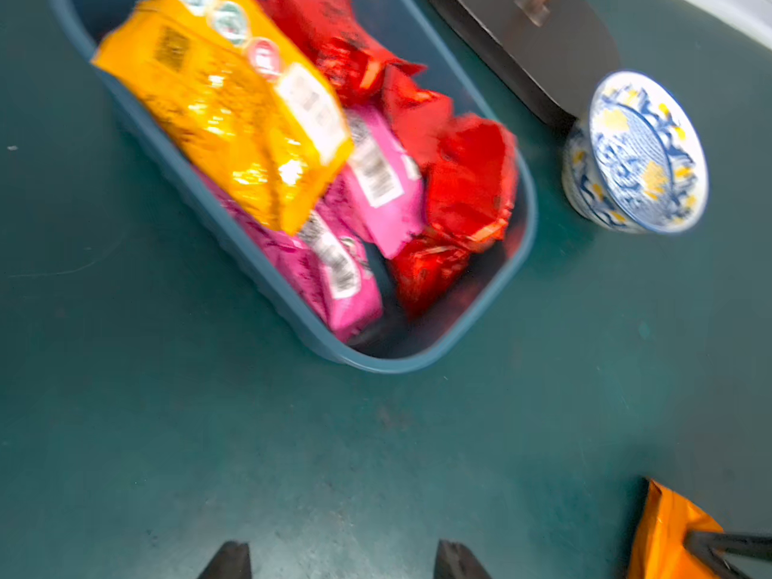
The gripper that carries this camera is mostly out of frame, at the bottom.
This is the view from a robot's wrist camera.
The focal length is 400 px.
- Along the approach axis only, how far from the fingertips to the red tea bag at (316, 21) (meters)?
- 0.184 meters or so.
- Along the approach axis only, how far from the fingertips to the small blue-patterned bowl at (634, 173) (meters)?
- 0.293 meters or so.
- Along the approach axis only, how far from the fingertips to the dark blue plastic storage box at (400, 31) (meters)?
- 0.220 meters or so.
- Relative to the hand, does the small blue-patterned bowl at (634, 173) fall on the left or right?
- Hmm, right.
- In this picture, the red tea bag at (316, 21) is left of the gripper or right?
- From what I can see, left.
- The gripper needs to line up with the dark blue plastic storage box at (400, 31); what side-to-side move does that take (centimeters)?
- Roughly 3.1 centimeters to the right for the dark blue plastic storage box at (400, 31).
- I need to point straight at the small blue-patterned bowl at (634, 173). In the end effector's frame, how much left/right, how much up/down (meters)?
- In the tool frame, pointing the fingers straight at the small blue-patterned bowl at (634, 173) calls for a shift of 0.240 meters to the right and 0.056 meters up.
